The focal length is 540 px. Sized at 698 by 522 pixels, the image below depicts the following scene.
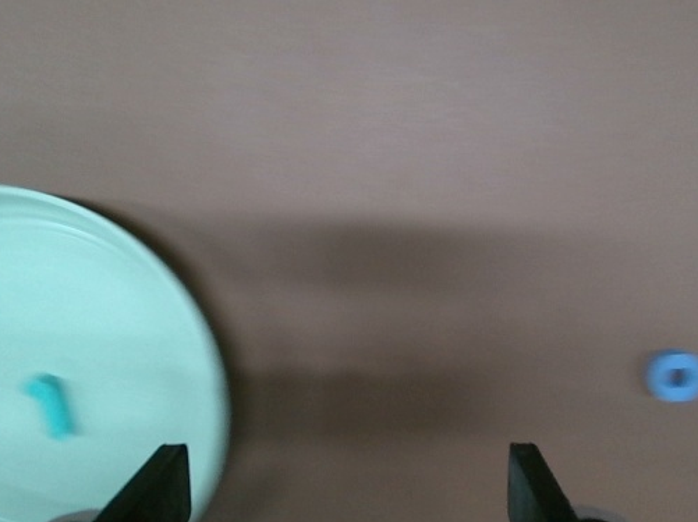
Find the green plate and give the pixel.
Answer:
(144, 329)

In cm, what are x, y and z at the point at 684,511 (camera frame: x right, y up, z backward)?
(17.4, -13.0, -26.9)

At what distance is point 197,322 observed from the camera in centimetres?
25.1

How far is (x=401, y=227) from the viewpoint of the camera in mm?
256

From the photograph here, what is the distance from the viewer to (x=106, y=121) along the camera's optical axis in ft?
0.85

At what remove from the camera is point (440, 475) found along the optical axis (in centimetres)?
27.5

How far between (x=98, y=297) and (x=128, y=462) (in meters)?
0.09

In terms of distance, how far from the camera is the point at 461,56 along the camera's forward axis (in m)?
0.24

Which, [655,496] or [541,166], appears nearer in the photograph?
[541,166]

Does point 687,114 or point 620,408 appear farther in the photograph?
point 620,408

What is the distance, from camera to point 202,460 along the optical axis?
263 millimetres

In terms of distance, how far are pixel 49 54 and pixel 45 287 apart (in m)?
0.11

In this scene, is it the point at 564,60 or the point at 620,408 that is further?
the point at 620,408

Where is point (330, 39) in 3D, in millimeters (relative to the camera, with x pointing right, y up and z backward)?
(-8, 101, -244)

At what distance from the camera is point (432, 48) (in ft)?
0.79

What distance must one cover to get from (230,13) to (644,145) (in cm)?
20.0

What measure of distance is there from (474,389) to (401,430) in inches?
1.67

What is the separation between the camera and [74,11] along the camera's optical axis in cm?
25.0
